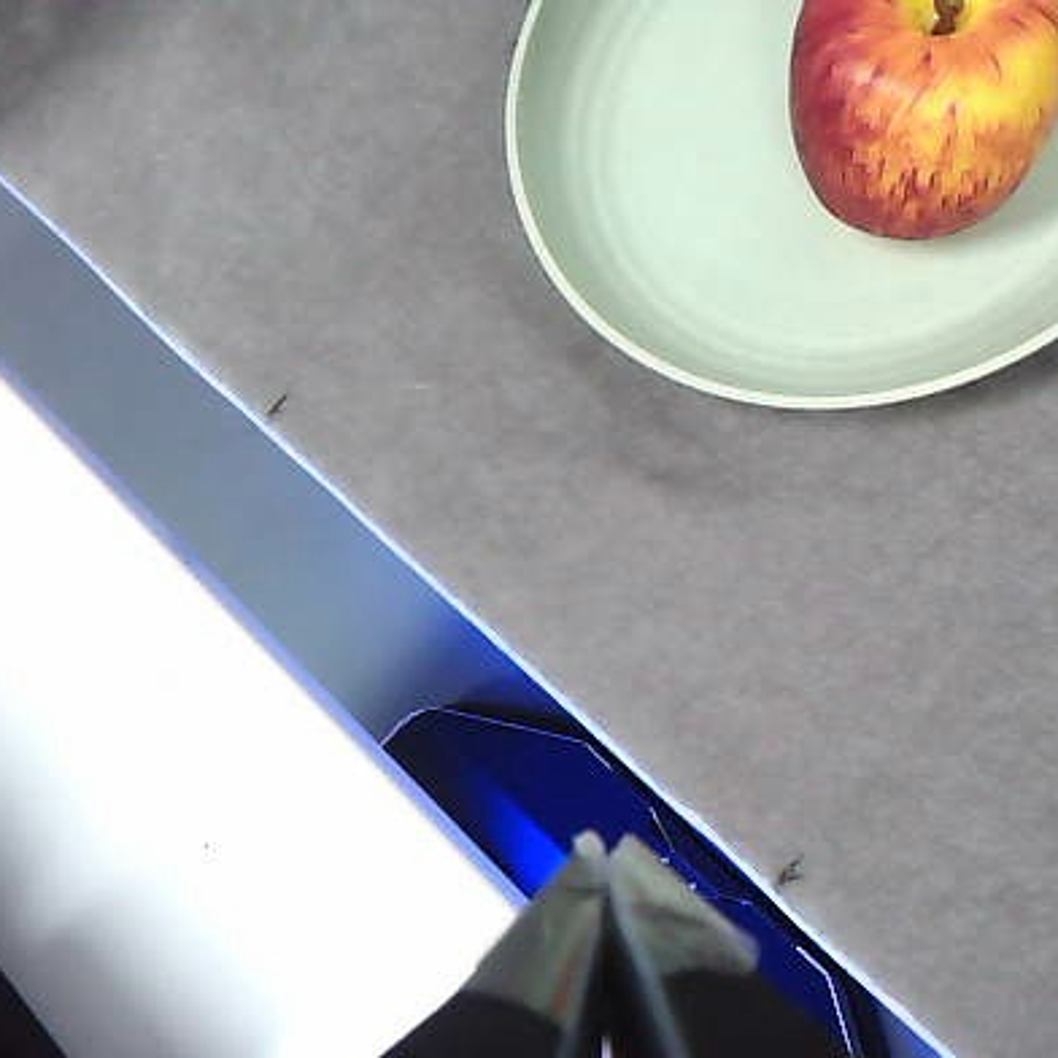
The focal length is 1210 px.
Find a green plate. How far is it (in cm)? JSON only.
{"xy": [676, 222], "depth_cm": 37.3}
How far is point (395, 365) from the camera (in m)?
0.387
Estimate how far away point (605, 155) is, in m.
0.384
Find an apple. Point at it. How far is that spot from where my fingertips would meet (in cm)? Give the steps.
Where the fingertips would meet: pixel (608, 878), depth ≈ 13.4 cm
Apple: pixel (927, 101), depth ≈ 28.7 cm
Ahead = object depth - fingertip depth = 28.7 - 13.4 = 15.3 cm
Right of the fingertips ≈ 7.5 cm
Down from the fingertips ≈ -15.3 cm
Straight-line distance = sqrt(ahead^2 + right^2 + down^2) = sqrt(15.3^2 + 7.5^2 + (-15.3)^2) = 22.9 cm
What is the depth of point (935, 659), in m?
0.329
